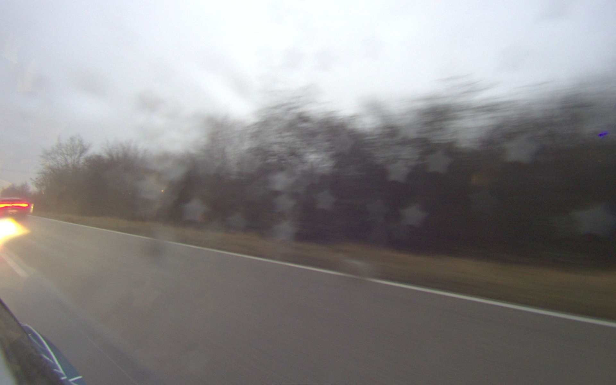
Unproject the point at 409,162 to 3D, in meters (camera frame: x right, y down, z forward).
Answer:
(3.30, -0.88, 9.91)

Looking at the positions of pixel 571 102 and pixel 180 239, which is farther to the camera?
pixel 180 239

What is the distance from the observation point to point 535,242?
7.70 meters

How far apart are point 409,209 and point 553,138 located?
3.80 m

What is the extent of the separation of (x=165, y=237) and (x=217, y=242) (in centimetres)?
264

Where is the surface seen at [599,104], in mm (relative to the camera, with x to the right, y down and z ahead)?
(7029, -1995, 7588)

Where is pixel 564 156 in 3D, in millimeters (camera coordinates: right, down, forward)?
(6151, -808, 7548)

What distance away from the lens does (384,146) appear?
10482 mm

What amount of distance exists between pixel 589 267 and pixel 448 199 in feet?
10.5

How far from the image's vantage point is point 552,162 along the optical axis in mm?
7346

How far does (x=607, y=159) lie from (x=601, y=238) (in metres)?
1.79

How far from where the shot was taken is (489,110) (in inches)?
342

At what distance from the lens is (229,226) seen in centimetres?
1492

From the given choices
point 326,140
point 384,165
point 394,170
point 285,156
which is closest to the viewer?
point 394,170

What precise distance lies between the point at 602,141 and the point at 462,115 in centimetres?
334

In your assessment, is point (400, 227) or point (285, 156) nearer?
point (400, 227)

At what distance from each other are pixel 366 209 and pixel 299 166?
410cm

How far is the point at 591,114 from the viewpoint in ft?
25.2

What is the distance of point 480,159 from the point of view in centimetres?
842

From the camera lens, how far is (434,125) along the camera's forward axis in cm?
1003

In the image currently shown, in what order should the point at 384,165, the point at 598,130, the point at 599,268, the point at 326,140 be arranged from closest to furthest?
the point at 599,268 → the point at 598,130 → the point at 384,165 → the point at 326,140

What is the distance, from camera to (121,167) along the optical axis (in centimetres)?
2962

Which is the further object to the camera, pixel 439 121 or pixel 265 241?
pixel 265 241
